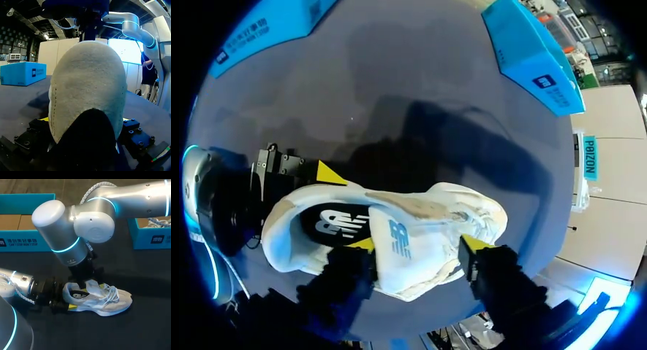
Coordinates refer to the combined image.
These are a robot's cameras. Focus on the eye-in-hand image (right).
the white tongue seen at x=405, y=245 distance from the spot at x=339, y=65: 0.244 m.
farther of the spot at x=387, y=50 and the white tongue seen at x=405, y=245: The spot at x=387, y=50.
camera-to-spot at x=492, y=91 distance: 0.250 m.
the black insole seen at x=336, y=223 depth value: 0.137 m.
